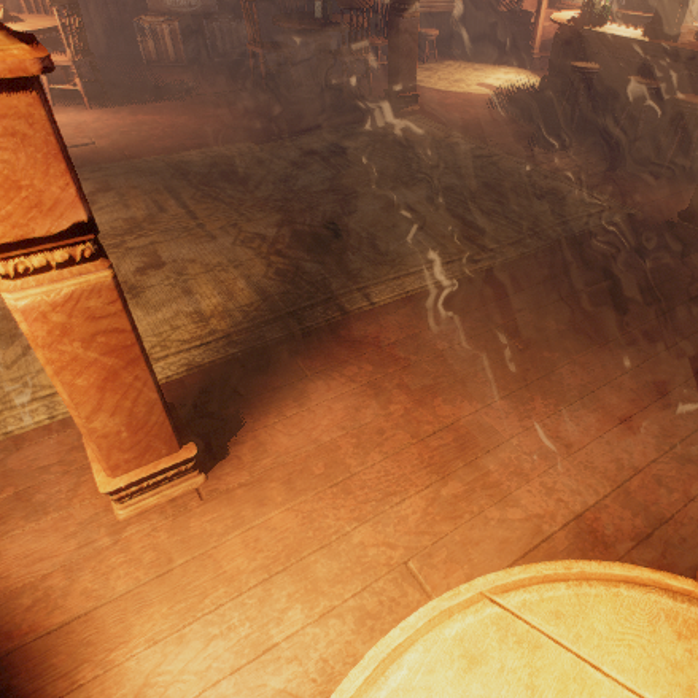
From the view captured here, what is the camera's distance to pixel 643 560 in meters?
1.91

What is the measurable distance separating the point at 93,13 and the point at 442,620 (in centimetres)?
1097

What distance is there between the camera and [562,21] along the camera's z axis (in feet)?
22.5

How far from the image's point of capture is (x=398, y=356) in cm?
300

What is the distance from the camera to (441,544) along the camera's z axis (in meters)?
2.04

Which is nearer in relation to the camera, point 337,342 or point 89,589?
point 89,589

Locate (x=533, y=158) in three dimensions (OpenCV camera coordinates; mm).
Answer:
(2089, -2123, 5624)

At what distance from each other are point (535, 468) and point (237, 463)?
1.41 m

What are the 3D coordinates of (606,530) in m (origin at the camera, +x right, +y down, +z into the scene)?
(1.11, 0.78, 2.03)

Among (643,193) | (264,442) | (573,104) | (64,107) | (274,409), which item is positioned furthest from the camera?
(64,107)

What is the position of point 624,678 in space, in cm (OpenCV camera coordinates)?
(55, 66, 93)

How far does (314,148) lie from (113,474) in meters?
4.55

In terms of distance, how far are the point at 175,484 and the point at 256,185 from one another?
11.1ft

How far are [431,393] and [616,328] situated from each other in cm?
140

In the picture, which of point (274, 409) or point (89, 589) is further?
point (274, 409)

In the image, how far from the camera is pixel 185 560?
2064 millimetres

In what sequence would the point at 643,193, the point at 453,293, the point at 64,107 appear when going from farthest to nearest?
the point at 64,107, the point at 643,193, the point at 453,293

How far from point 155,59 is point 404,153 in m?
5.46

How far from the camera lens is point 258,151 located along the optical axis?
568 centimetres

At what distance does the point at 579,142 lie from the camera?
19.9 ft

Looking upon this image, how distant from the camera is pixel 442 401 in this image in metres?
2.69

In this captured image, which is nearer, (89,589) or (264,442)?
(89,589)

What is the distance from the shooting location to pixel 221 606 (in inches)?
75.0
